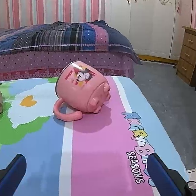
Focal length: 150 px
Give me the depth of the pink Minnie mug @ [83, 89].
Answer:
Roughly 0.219 meters
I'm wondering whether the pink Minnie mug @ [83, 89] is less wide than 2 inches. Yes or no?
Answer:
No
